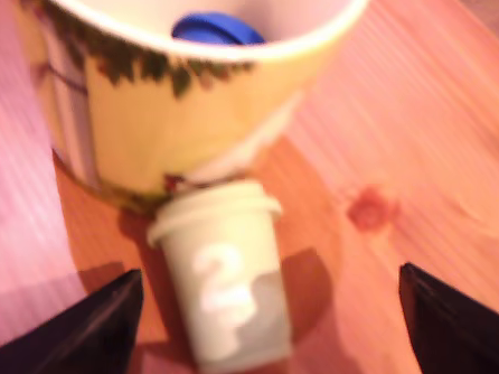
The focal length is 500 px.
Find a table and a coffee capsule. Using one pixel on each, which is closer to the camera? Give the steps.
Table: at (470, 133), depth ≈ 20.3 cm
Coffee capsule: at (223, 284), depth ≈ 11.8 cm
Compare the depths: 11.8 < 20.3
Closer to the camera: coffee capsule
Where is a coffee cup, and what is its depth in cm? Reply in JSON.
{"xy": [168, 87], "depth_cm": 9.4}
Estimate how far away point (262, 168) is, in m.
0.17
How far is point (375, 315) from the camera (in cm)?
15.4
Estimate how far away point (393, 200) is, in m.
0.18
